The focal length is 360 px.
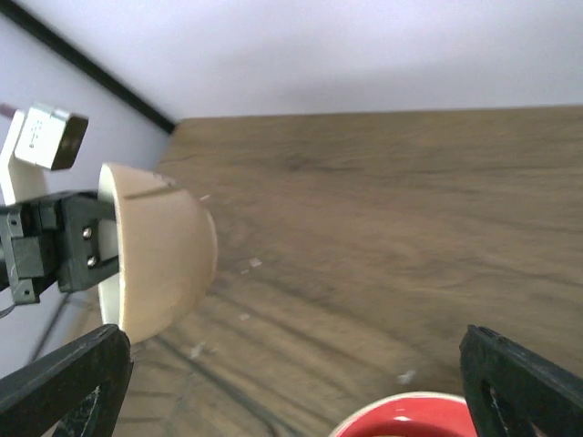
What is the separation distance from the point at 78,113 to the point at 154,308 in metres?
0.641

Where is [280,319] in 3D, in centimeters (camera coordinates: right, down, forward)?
(-1.1, 11.7, 41.4)

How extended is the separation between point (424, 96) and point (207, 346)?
0.405 m

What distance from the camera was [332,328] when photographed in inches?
14.68

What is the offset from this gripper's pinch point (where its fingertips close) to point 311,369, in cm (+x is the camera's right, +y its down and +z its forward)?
(2.1, 12.1, 27.1)

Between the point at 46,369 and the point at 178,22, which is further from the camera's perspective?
the point at 178,22

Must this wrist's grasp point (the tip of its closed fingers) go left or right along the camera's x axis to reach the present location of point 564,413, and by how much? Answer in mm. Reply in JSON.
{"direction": "right", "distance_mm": 45}

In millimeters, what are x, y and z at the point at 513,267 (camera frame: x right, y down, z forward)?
(192, 42, 302)

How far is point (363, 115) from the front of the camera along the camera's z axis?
0.475 meters

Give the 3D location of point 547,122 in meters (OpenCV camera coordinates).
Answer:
(0.247, -0.092, 0.336)

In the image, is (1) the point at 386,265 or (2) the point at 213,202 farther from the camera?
(2) the point at 213,202

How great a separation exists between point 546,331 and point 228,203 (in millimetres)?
427

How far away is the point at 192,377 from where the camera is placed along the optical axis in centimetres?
45.1

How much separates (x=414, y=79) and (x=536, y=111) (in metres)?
0.124

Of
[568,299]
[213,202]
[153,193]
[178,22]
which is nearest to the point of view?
[153,193]

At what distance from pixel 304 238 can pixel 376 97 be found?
0.197 meters

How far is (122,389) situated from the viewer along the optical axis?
91mm

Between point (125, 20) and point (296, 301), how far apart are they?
1.519 ft

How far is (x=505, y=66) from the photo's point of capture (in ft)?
1.066

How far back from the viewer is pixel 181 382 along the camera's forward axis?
1.500ft

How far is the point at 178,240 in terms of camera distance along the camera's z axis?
213 mm

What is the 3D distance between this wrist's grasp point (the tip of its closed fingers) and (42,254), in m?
0.208

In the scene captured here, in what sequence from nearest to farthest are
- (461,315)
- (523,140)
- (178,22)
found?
(461,315) → (523,140) → (178,22)

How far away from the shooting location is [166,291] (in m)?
0.205

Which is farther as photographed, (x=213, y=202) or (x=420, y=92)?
(x=213, y=202)

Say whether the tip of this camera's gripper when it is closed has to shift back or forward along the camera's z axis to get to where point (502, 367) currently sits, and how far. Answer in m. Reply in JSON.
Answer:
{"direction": "back", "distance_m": 0.020}

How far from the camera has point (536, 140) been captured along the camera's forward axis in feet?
1.099
